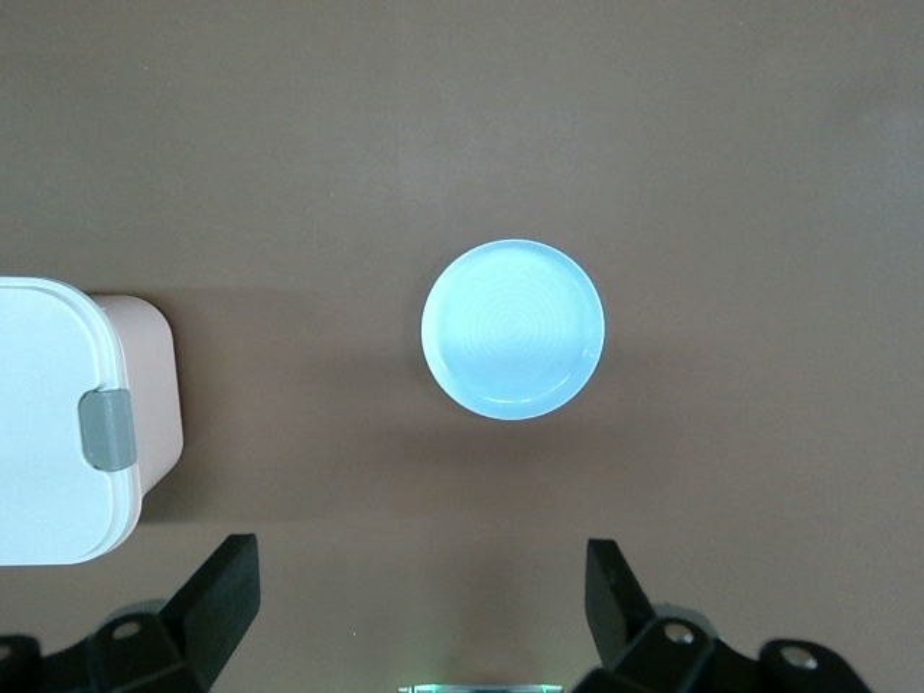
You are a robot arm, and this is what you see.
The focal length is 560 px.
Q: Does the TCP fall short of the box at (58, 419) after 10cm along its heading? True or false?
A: true
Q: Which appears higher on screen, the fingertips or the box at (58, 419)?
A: The box at (58, 419) is higher in the image.
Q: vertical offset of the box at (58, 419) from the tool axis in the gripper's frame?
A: For the arm to point straight at the box at (58, 419), its up/down shift in gripper coordinates is 2.8cm down.
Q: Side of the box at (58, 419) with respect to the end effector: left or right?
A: Aligning the TCP with the box at (58, 419) requires a shift to the left.
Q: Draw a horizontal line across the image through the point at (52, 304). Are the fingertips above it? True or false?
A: False.
